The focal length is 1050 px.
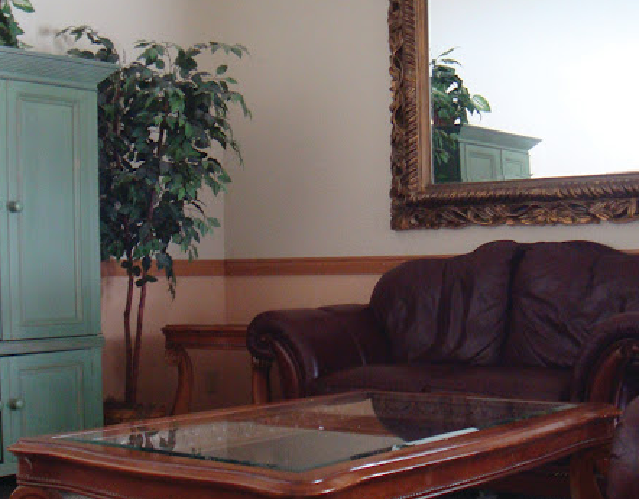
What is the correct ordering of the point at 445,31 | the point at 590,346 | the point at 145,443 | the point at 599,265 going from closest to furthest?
1. the point at 145,443
2. the point at 590,346
3. the point at 599,265
4. the point at 445,31

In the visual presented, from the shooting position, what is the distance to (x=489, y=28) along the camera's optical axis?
13.9 ft

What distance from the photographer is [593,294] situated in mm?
3648

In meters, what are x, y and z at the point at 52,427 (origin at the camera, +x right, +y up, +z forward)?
(-0.93, -0.62, 3.62)

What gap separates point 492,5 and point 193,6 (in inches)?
59.8

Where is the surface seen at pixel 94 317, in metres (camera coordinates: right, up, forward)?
(-0.82, -0.25, 3.79)

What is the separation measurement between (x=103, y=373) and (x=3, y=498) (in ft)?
3.11

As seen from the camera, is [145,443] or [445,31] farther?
[445,31]

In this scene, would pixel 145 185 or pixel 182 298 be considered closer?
pixel 145 185

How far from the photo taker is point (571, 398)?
3.15 metres

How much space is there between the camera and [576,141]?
4.02 m

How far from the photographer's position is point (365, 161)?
15.1 ft

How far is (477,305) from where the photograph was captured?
3.89 metres

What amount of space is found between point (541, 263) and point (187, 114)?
151 cm

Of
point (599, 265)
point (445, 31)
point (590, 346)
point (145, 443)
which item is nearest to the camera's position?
point (145, 443)

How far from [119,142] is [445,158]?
52.5 inches

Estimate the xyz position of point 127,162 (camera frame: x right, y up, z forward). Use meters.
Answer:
(-0.76, 0.34, 4.13)

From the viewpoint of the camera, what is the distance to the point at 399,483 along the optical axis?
1.81 m

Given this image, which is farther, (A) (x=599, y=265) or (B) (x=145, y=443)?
(A) (x=599, y=265)

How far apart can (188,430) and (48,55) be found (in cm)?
189

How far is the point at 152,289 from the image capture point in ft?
15.6

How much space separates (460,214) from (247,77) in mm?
1362

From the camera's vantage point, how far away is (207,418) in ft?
7.86
